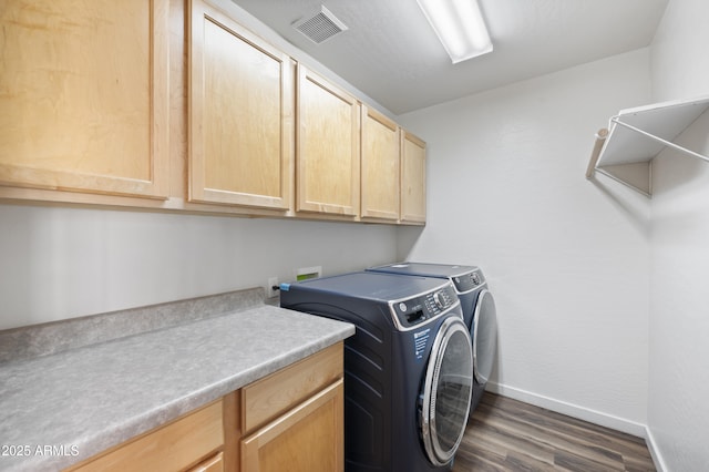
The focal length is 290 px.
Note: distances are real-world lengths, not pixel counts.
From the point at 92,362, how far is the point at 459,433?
1.58 meters

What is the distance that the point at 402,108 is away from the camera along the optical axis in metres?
2.72

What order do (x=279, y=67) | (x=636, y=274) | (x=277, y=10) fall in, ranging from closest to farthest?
(x=279, y=67), (x=277, y=10), (x=636, y=274)

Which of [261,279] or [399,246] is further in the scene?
[399,246]

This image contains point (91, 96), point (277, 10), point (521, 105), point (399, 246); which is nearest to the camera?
point (91, 96)

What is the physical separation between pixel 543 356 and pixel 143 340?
8.11 ft

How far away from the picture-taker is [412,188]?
2420 millimetres

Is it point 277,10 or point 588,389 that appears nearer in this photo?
point 277,10

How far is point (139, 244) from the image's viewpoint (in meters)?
1.17

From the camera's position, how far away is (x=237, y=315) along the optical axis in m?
1.36

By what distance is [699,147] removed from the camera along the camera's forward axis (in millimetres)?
1156

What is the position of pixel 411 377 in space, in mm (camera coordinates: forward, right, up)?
(1124, 223, -552)

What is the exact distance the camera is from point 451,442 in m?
1.37

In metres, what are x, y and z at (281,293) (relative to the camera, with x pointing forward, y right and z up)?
(1.52, -0.38, -0.30)

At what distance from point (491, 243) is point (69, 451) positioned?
97.4 inches

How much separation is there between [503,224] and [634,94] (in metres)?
1.10

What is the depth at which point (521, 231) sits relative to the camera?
7.29ft

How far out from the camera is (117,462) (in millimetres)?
569

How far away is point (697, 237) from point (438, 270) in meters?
1.27

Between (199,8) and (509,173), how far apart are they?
2.19 metres

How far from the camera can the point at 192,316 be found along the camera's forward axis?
1.28 metres

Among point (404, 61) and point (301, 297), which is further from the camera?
point (404, 61)

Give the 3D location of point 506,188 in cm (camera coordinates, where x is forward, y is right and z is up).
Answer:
(228, 121, 37)
